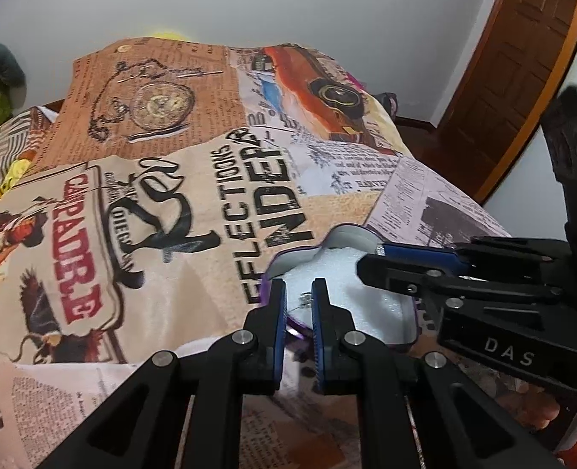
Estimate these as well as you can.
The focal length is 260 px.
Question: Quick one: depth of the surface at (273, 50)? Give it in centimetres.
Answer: about 62.9 cm

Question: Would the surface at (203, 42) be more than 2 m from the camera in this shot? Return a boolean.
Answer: false

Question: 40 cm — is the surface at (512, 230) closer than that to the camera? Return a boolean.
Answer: false

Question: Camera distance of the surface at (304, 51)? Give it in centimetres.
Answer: about 62.3 cm

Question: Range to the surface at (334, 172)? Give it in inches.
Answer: about 10.5 in

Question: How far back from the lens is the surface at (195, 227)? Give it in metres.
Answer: about 0.191 m

